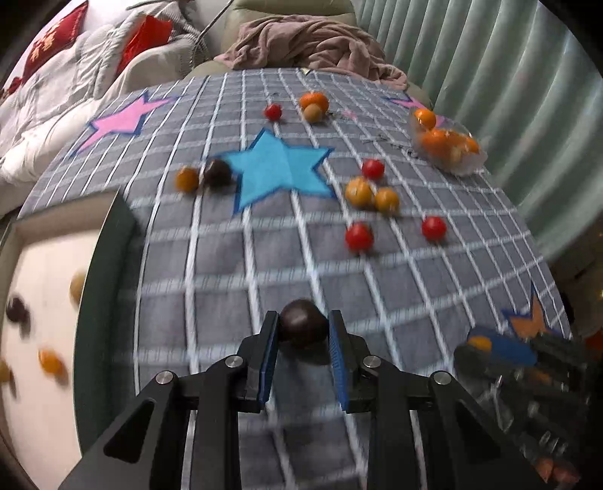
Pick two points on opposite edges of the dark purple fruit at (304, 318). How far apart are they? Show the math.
True size ≈ 2.5 cm
Endpoints: (302, 347), (306, 299)
Size in the image = √((306 - 302)² + (347 - 299)²) = 48 px
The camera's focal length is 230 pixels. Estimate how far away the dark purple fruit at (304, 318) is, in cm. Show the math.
Distance = focal length × true size / size in the image = 230 × 2.5 / 48 = 12.0 cm
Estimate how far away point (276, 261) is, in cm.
15.1
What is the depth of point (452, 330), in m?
0.139
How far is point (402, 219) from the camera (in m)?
0.189
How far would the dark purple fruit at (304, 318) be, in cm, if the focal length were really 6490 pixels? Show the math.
Distance = focal length × true size / size in the image = 6490 × 2.5 / 48 = 338.0 cm
